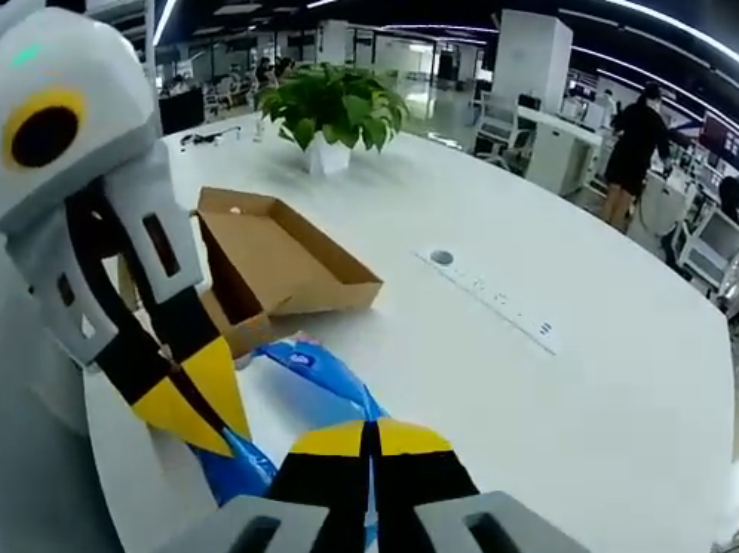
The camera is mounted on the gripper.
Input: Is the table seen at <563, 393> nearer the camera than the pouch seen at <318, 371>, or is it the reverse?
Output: The pouch
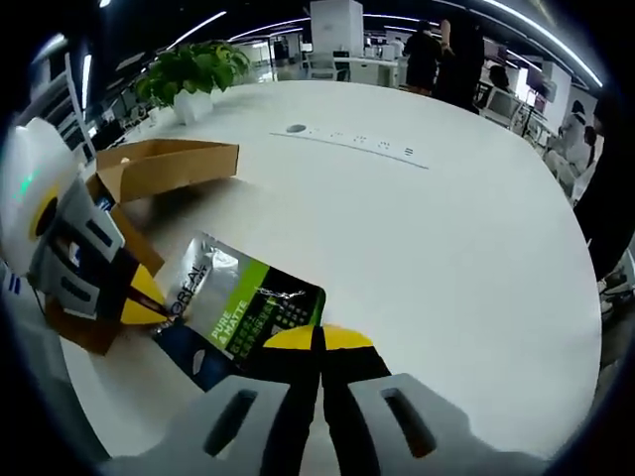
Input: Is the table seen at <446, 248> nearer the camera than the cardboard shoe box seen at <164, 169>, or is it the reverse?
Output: The cardboard shoe box
